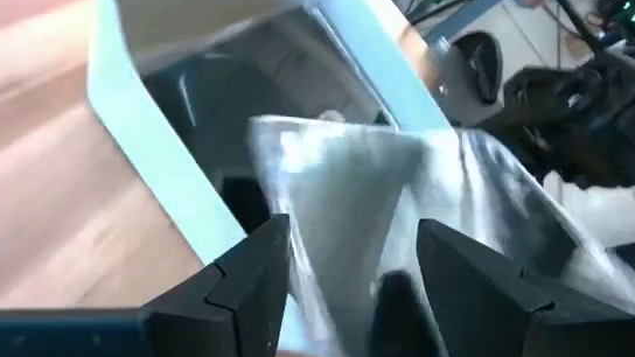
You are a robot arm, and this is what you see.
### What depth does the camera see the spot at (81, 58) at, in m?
~0.160 meters

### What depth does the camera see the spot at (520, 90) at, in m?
~0.252 meters

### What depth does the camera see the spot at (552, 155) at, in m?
~0.251 meters

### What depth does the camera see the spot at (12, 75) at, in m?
~0.143 meters

